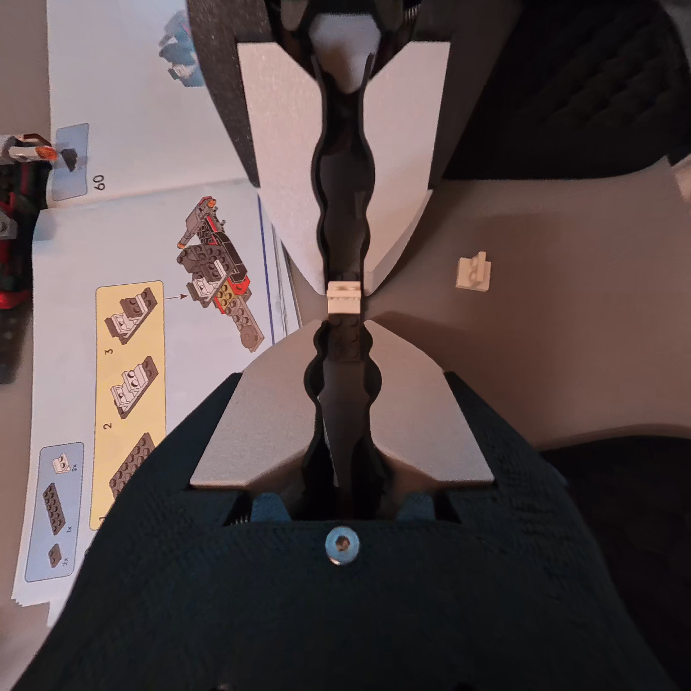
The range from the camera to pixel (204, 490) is 62 mm.
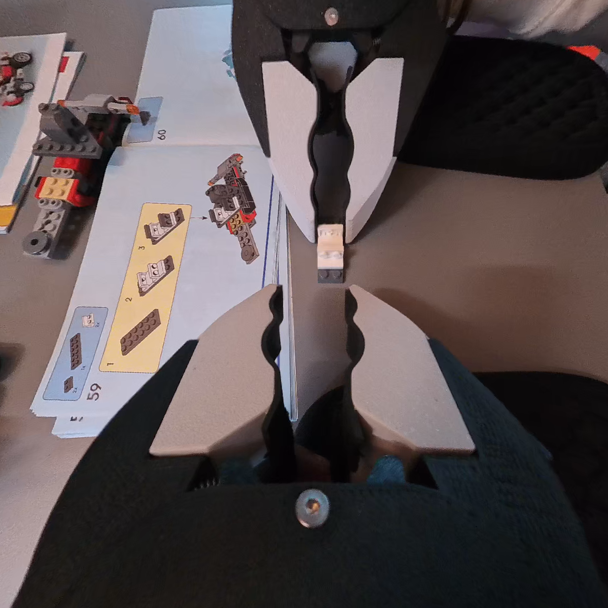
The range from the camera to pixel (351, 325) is 100 mm.
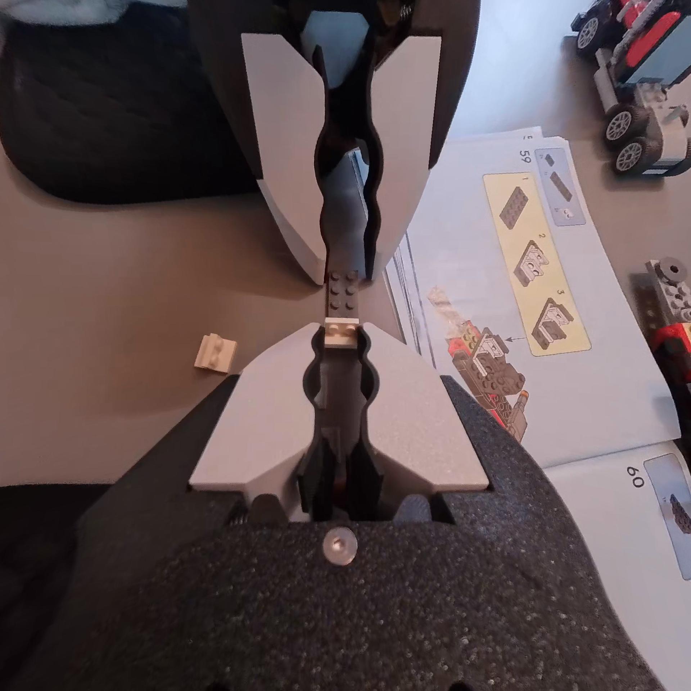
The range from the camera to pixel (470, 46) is 106 mm.
